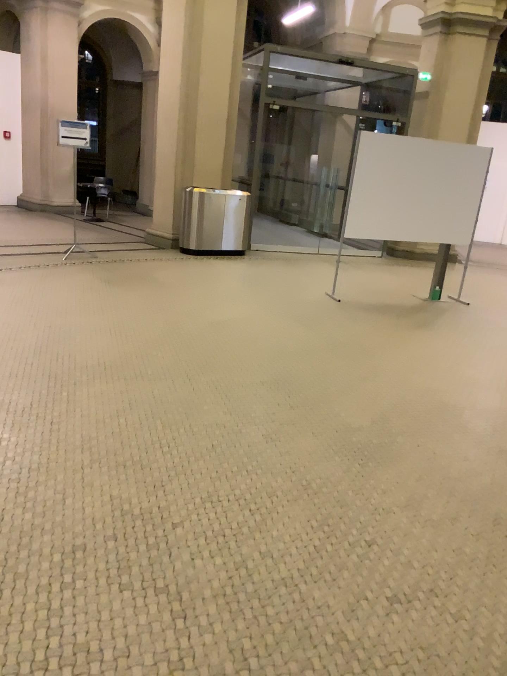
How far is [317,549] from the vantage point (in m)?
2.27

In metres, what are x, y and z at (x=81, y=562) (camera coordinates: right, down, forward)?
(-0.63, 0.85, 2.05)

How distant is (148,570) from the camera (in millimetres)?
2051

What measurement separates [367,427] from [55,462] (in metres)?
1.82

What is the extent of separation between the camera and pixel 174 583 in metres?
2.00

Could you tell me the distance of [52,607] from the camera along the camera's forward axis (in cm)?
185

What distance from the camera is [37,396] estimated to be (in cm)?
334

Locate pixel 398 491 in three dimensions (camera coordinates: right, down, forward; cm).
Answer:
(73, 80, 276)

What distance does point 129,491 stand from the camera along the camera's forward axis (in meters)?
2.52

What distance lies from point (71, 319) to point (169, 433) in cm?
214

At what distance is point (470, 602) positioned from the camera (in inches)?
81.7

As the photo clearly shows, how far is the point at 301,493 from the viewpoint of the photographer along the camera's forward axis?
266 cm

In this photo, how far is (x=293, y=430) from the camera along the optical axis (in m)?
3.29

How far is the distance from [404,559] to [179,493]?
1.01 metres

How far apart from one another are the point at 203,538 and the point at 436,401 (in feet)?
7.51

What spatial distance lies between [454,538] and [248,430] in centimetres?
125

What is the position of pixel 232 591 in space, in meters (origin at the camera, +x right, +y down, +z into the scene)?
(-0.07, 0.93, 2.00)

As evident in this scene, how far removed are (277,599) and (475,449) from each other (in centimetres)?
182
